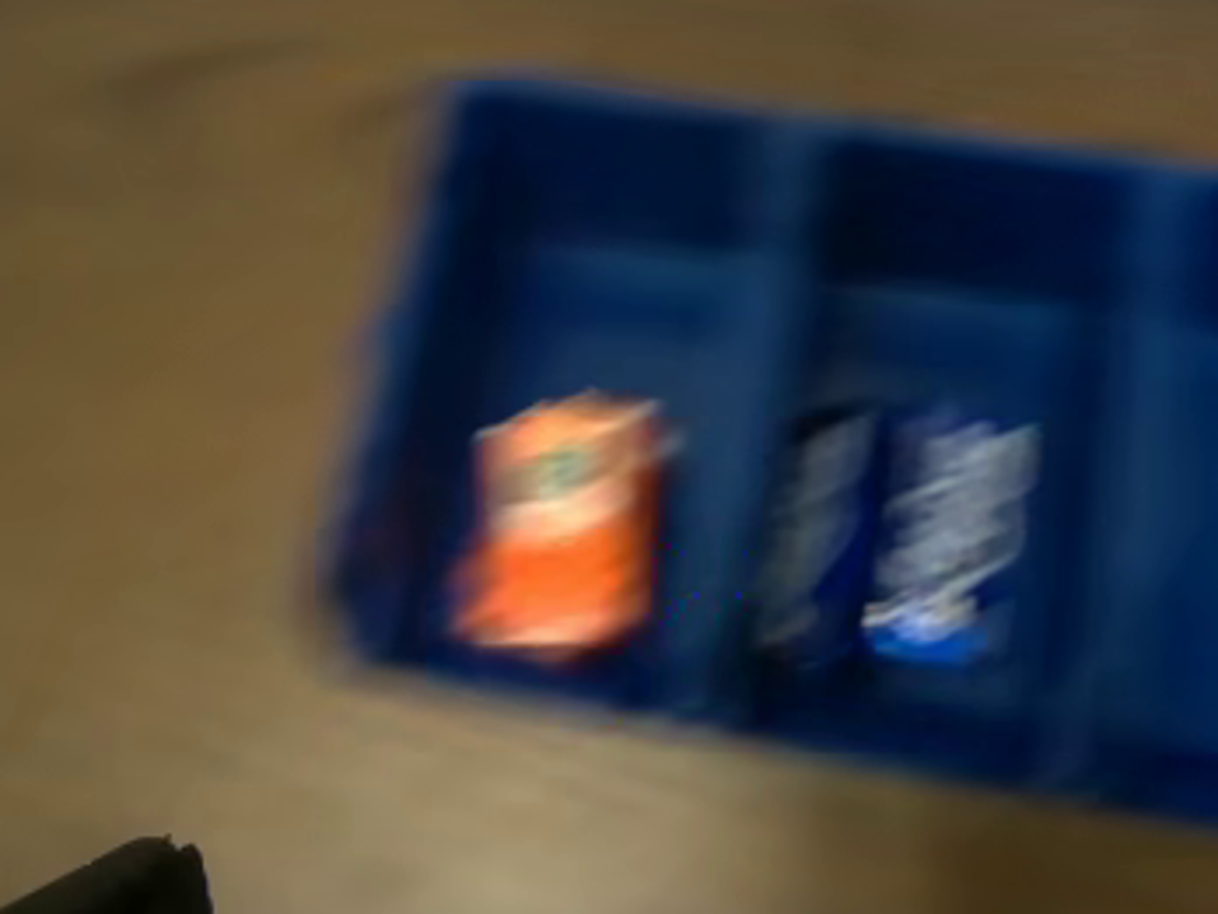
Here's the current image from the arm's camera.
The blue pack at (960, 457): how long? Tell me briefly. -> I'd put the blue pack at (960, 457) at 2.9 inches.
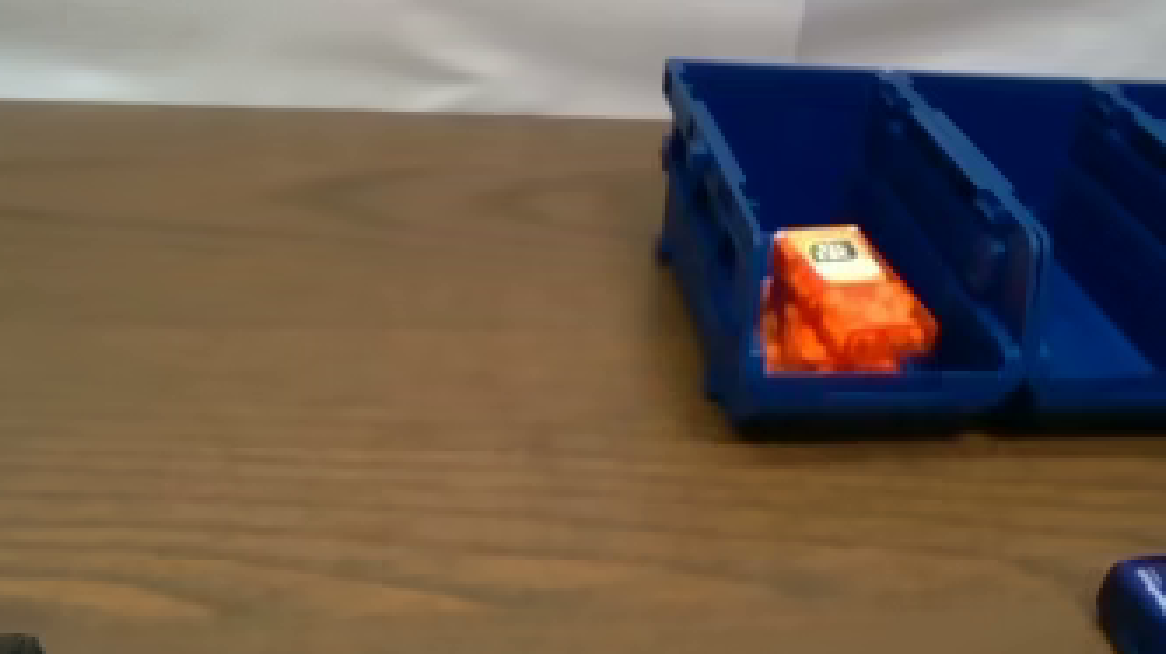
The orange pack at (835, 281): how long? Tell me briefly. -> I'd put the orange pack at (835, 281) at 2.6 inches.
